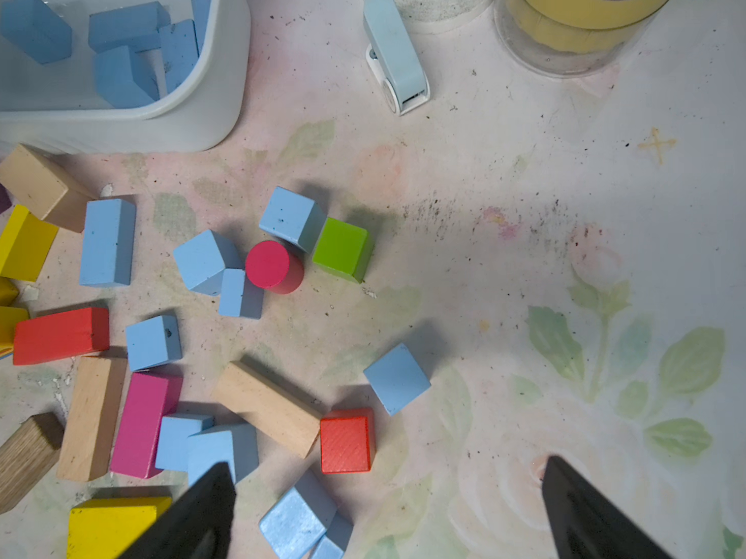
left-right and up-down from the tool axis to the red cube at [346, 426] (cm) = 2.1 to the left, then 7.8 down
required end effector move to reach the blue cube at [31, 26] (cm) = 28.2 to the left, then 13.3 up, then 26.4 forward
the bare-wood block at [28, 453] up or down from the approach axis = down
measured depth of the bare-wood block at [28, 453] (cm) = 23.5
